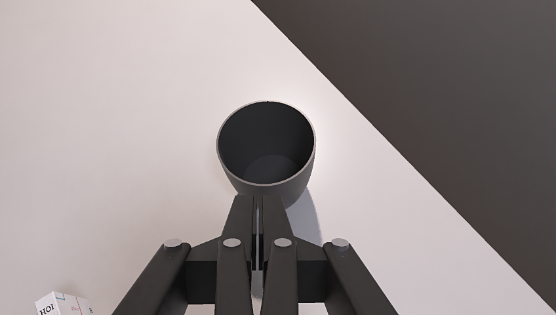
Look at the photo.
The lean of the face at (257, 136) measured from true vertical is 7°.
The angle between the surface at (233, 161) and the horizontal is 83°.
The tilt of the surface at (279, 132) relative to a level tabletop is 83°.
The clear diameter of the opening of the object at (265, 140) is 6.6 cm.
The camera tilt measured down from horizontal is 62°.
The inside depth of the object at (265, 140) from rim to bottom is 6.8 cm.
